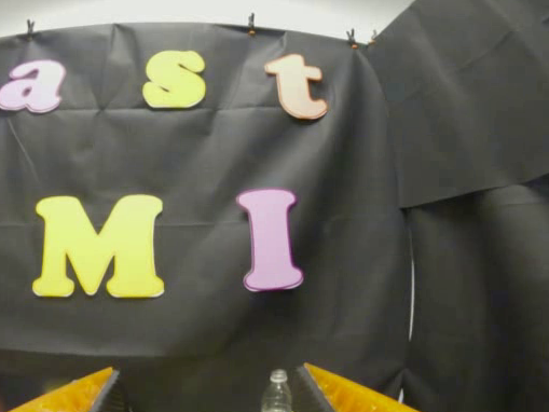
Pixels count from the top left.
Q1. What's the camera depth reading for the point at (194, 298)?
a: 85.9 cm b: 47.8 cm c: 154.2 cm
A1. a

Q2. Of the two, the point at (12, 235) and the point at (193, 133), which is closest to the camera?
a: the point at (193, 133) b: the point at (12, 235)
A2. b

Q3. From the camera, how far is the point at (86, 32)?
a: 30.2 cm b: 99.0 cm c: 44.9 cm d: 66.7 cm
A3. b

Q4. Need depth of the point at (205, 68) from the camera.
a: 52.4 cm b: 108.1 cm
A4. b

